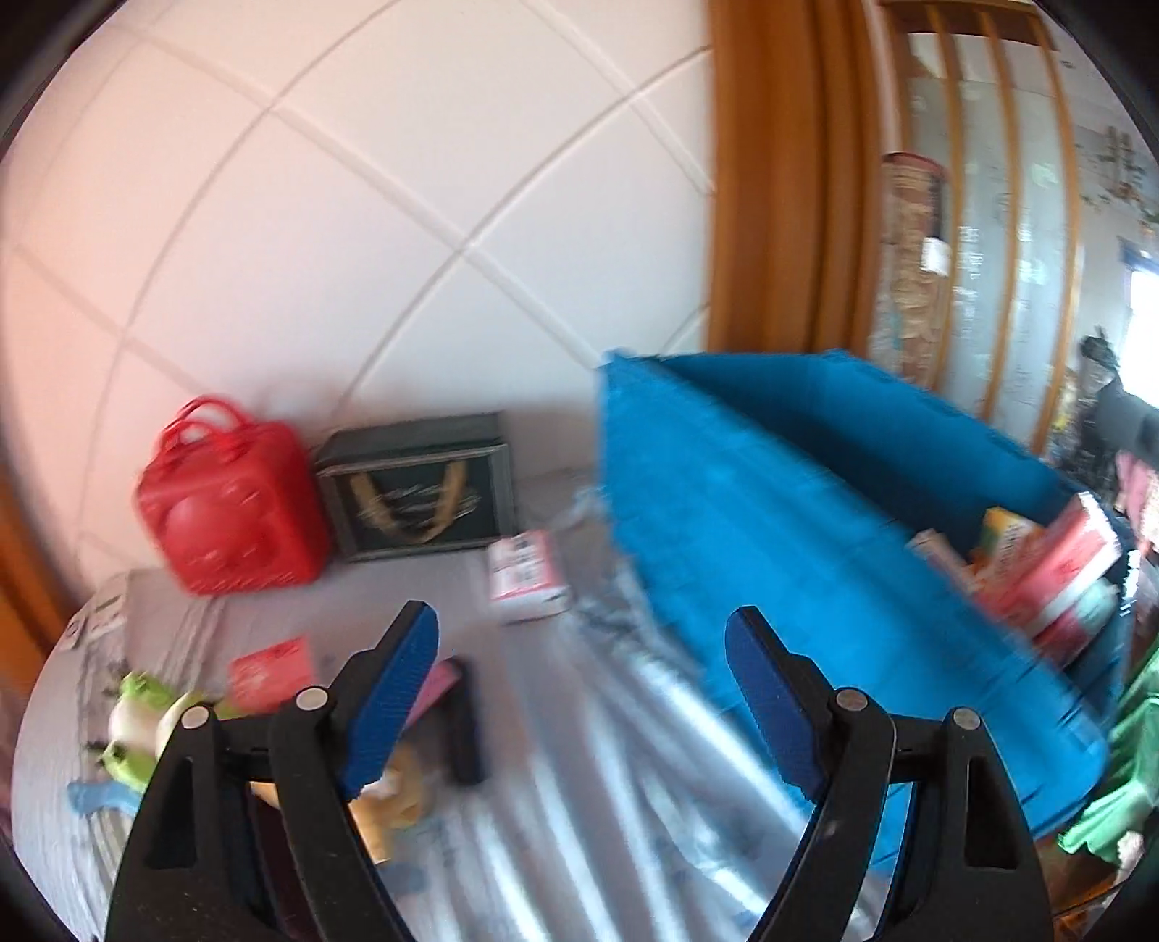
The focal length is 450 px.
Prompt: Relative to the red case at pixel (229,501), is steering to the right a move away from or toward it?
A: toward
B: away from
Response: B

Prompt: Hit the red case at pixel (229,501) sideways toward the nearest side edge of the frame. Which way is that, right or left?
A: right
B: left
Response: B

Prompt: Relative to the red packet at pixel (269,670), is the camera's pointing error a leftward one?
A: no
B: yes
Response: A

